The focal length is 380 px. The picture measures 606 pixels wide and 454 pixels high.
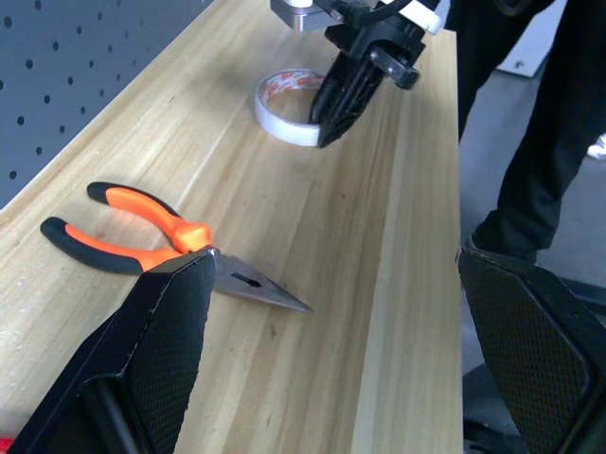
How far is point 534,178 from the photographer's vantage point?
2.808 ft

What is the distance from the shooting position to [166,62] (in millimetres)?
338

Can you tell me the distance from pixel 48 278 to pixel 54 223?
0.107 feet

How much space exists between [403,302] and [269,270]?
0.271 ft

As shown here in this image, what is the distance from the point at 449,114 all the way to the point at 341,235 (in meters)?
0.191

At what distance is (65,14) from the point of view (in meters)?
0.235

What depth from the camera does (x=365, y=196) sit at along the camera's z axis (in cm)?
26.9

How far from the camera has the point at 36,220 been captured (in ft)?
0.736

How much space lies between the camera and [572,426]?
61 mm

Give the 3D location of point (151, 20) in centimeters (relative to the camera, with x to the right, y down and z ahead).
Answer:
(-13.2, -18.5, 32.5)

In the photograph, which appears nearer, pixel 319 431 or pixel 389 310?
pixel 319 431

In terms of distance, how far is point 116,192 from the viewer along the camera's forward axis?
229 millimetres

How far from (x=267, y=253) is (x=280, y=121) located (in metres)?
0.113

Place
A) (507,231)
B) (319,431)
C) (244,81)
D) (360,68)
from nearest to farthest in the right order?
(319,431) → (360,68) → (244,81) → (507,231)

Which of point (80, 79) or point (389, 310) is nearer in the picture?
point (389, 310)

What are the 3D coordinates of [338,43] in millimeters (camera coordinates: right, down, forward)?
(25, -127, 252)

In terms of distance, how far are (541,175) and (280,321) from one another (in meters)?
0.869

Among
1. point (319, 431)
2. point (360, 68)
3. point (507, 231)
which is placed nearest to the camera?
point (319, 431)

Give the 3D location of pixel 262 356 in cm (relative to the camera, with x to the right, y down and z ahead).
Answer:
(-2.0, 6.6, 19.3)

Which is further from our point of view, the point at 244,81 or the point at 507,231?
the point at 507,231

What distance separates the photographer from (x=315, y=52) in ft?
1.249

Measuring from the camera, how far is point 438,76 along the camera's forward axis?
0.392 meters

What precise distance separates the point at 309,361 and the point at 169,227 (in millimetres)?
112
